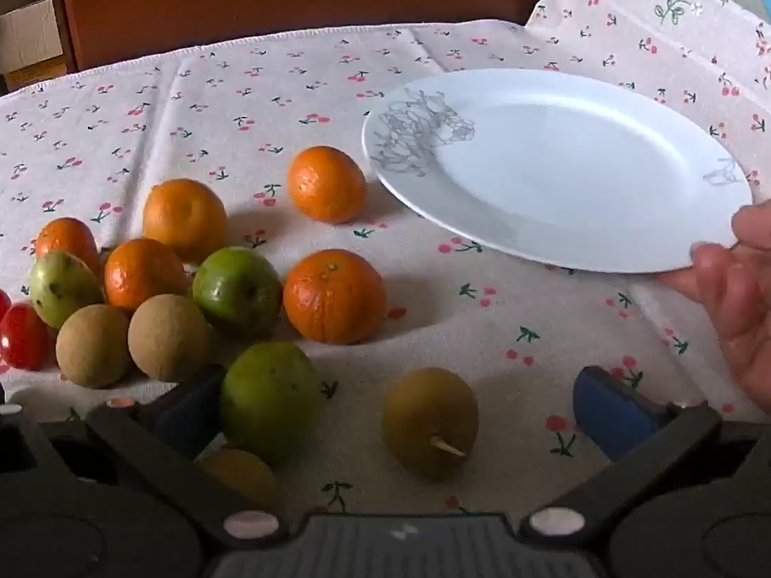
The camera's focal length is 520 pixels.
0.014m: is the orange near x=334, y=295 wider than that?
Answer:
yes
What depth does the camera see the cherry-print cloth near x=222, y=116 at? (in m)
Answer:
about 0.303m
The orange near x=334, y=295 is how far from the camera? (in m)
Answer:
about 0.159m
